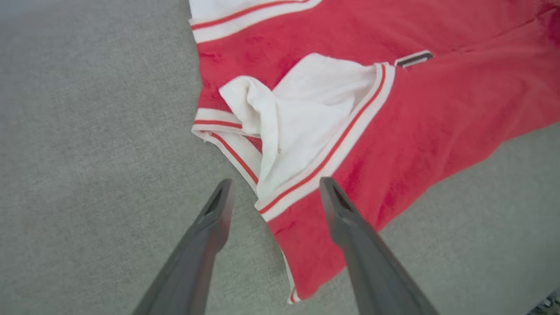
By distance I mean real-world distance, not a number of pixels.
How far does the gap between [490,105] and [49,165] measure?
16.33 inches

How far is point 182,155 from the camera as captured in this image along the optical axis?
185mm

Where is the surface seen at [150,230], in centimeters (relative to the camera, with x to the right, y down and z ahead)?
(-10.4, 6.6, 17.3)

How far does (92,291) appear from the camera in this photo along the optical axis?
164mm

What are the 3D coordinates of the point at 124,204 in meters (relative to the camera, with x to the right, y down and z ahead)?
(-0.128, 0.046, 0.176)

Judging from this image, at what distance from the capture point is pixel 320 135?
0.169 metres

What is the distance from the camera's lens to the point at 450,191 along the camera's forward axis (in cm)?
18.8

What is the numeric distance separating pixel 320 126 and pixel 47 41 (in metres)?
0.296

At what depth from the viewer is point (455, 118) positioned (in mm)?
194

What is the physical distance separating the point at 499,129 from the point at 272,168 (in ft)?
0.725

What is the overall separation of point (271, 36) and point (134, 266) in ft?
0.764

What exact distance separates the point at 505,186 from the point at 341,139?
0.562ft

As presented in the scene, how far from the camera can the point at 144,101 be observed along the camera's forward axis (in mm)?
195

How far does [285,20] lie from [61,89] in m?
0.227

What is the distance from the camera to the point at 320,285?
0.543ft

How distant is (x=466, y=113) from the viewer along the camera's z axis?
0.643ft

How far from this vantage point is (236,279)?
0.168m

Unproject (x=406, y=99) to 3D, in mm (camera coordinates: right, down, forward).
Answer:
(111, -43, 185)
